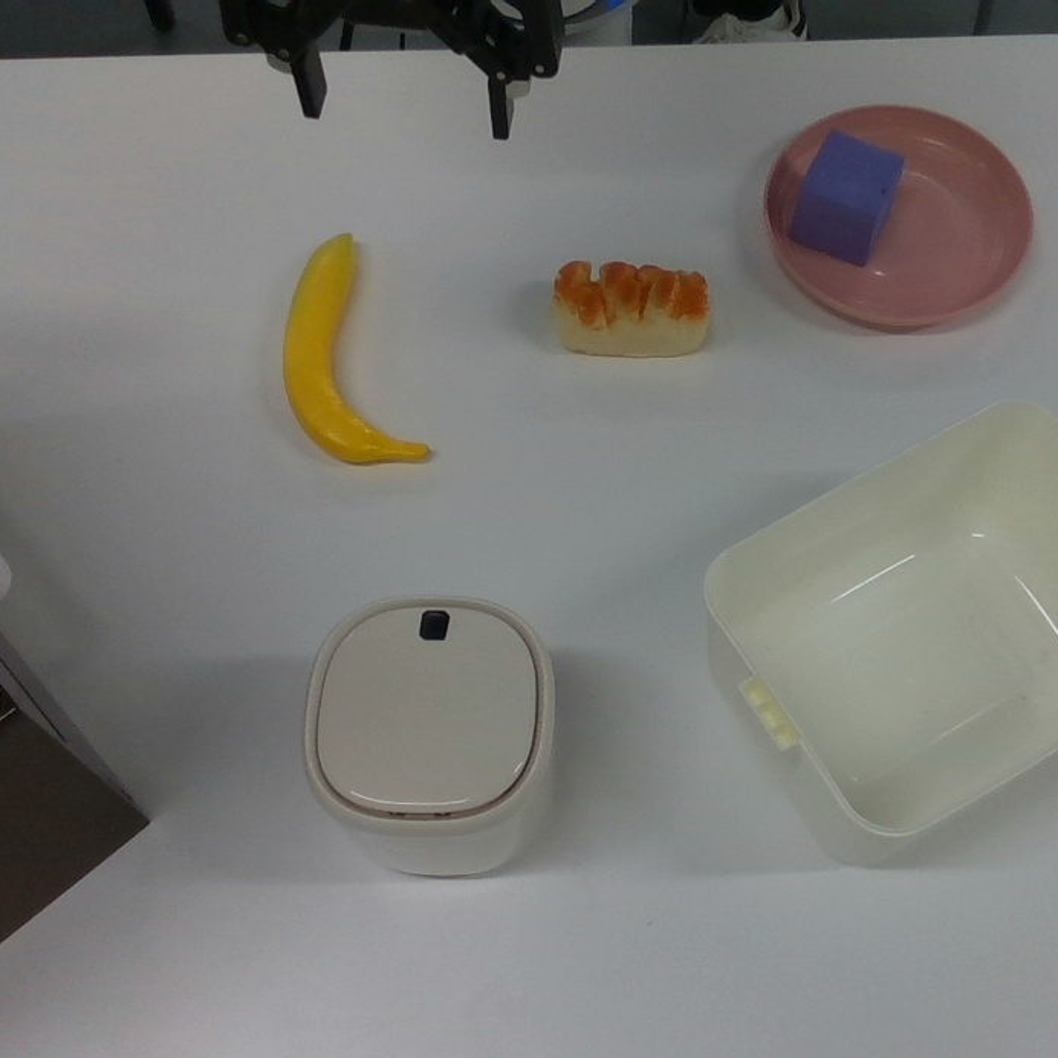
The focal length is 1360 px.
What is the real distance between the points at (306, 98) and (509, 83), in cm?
9.9
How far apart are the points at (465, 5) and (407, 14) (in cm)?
3.0
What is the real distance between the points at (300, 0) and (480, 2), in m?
0.079
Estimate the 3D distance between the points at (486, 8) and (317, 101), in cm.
10.1
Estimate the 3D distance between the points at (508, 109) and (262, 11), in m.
0.117
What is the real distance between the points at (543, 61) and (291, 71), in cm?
12.3
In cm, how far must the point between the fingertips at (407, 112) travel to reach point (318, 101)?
4.2
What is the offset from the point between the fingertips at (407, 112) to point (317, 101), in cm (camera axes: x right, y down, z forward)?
-4.2, -0.3, -0.8
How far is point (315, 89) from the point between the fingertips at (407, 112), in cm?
4.4
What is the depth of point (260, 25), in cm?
61.1
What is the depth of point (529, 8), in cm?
57.9
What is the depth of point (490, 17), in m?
0.611
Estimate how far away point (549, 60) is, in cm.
60.5
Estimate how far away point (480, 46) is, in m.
0.599
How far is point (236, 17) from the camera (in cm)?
60.0
